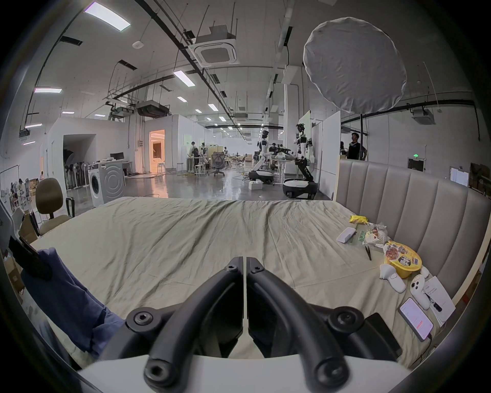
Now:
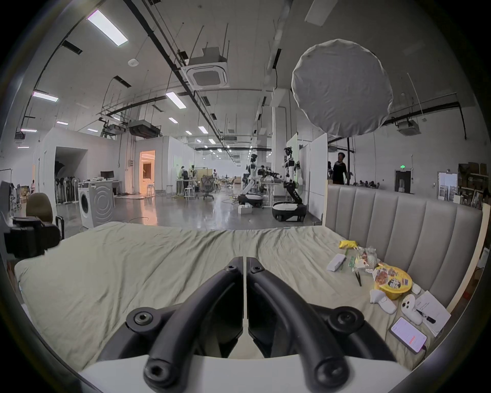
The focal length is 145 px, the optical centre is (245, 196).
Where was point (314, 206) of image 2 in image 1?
[325, 185]
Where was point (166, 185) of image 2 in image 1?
[177, 163]
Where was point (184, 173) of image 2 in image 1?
[194, 150]
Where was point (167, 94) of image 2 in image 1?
[175, 72]
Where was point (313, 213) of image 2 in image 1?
[324, 192]
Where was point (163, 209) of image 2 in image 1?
[173, 186]
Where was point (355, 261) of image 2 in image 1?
[366, 235]
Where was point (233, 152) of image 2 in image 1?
[244, 129]
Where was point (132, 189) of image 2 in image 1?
[142, 169]
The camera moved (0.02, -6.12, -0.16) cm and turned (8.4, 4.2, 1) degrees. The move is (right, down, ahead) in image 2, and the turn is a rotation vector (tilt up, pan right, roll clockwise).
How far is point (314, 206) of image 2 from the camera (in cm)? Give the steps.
Same point in image 1: (325, 185)
Lens distortion: too large to triangulate
Estimated depth: about 301.7 cm
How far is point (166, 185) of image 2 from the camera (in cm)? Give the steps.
Same point in image 1: (177, 163)
Lens distortion: too large to triangulate
Estimated depth: about 640.1 cm
